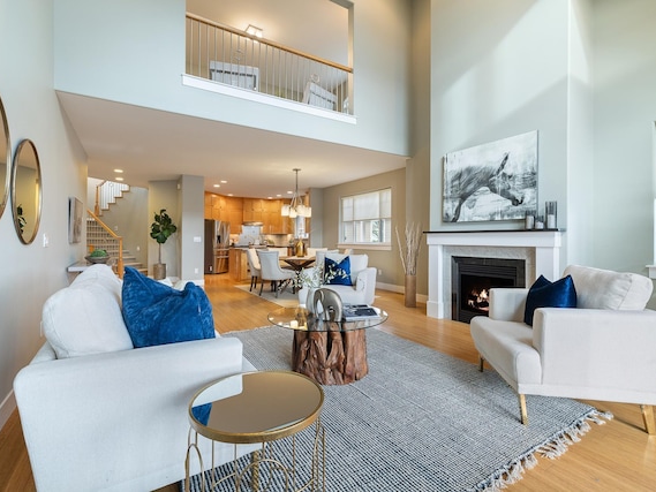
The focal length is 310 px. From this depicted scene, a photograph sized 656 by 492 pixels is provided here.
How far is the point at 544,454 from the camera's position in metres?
1.66

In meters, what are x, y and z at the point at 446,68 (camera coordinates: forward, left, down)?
(4.47, -1.69, -2.53)

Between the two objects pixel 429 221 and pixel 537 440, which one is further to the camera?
pixel 429 221

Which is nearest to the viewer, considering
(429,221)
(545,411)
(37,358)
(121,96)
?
(37,358)

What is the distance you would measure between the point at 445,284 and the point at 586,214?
1819 mm

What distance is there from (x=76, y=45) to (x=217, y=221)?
6906mm

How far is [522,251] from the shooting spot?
12.3ft

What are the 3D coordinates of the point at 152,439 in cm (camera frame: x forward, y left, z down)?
(122, 69, 77)

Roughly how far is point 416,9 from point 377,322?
6.04 m

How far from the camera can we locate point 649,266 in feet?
10.4

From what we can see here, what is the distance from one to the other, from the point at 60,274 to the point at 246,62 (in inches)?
197

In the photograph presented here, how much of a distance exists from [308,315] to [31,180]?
249 centimetres

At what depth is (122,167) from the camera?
6.43 m

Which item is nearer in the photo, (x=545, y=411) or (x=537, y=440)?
(x=537, y=440)

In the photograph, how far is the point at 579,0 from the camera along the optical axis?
3488mm

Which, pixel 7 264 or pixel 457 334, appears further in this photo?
pixel 457 334

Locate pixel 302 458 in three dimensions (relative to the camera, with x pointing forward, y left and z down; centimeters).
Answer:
(160, 13, 109)

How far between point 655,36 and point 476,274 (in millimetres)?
3043

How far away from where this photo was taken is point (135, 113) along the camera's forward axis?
3736 millimetres

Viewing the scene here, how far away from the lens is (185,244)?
281 inches

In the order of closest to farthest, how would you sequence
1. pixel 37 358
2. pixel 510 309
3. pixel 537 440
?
pixel 37 358 < pixel 537 440 < pixel 510 309

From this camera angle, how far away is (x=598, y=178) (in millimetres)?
3617

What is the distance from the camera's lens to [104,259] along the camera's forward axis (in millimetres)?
4504
